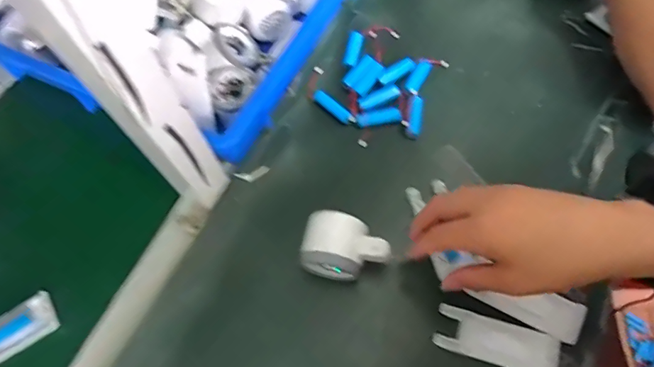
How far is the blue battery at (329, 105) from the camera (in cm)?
54.6
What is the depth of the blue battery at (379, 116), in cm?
54.1
